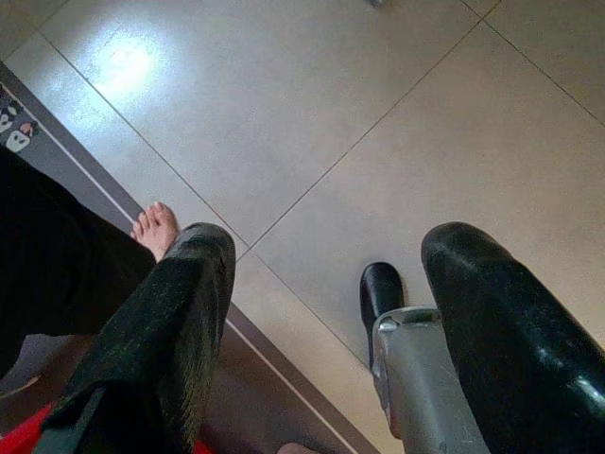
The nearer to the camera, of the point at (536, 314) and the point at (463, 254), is the point at (536, 314).
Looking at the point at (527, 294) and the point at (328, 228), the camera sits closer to the point at (527, 294).
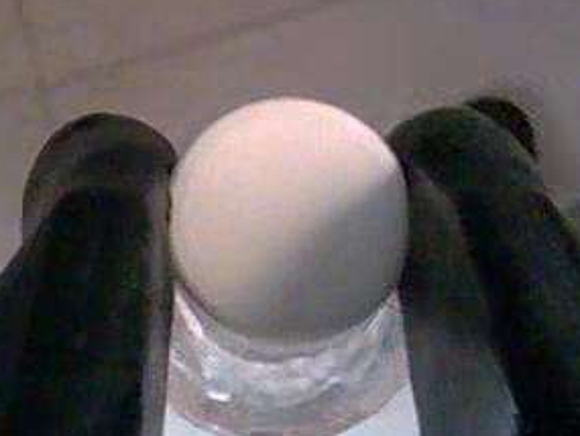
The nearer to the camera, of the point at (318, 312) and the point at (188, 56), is the point at (318, 312).
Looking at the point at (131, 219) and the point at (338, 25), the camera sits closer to the point at (131, 219).
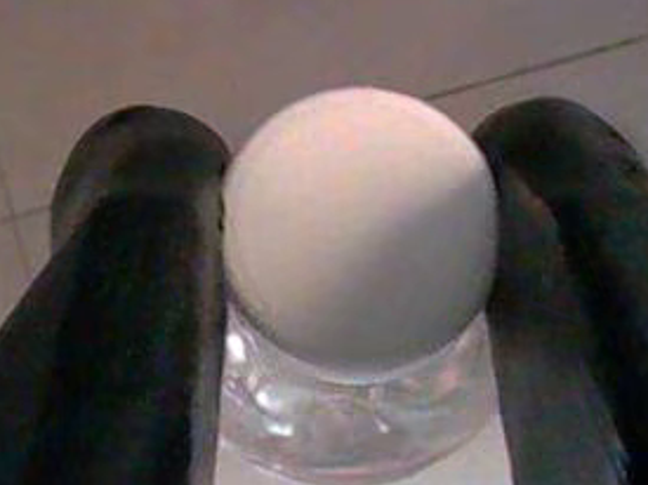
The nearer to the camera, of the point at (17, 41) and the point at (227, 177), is the point at (227, 177).
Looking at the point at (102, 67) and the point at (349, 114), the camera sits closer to the point at (349, 114).
